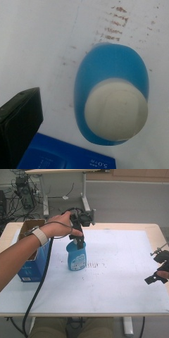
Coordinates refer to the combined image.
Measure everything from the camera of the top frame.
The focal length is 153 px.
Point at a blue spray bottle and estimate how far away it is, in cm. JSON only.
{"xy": [111, 92], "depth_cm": 7.2}
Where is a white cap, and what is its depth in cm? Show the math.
Location: (116, 115)
Edges: (88, 96), (144, 124)
Span in the image = √((144 − 88)² + (124 − 96)²) = 63 px
Real span ≈ 3.2 cm
Depth = focal length × real span / span in the image = 153 × 3.2 / 63 = 7.8 cm
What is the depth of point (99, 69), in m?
0.093
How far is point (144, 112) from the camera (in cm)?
7.5
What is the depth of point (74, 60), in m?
0.264
